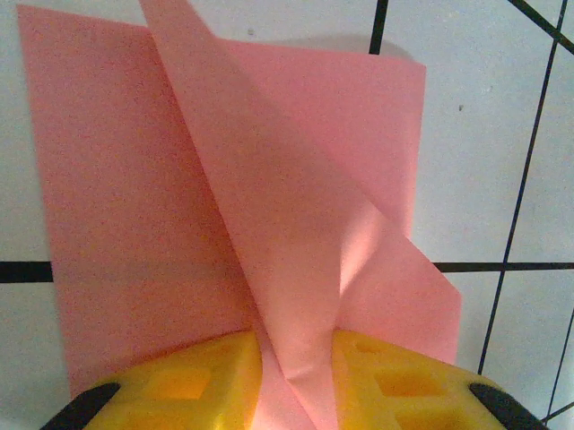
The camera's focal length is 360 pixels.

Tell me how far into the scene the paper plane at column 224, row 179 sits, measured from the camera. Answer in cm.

7.7 cm or so.

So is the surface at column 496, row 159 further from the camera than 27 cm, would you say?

no

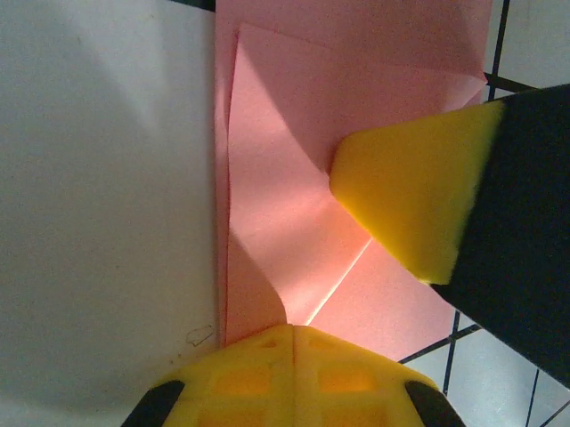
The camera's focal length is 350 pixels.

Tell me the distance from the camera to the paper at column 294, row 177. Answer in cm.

Roughly 8.5 cm from the viewpoint.

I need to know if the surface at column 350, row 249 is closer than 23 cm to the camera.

yes

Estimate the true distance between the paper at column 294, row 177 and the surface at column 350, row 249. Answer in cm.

It comes to 2.9 cm.

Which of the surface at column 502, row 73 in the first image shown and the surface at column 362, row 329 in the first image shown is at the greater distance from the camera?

The surface at column 502, row 73 in the first image shown, by depth.

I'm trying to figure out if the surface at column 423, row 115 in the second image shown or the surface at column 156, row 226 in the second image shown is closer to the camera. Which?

The surface at column 156, row 226 in the second image shown is in front.

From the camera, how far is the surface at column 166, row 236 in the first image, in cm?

That's 7.5 cm.

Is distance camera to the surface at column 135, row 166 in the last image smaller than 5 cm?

no

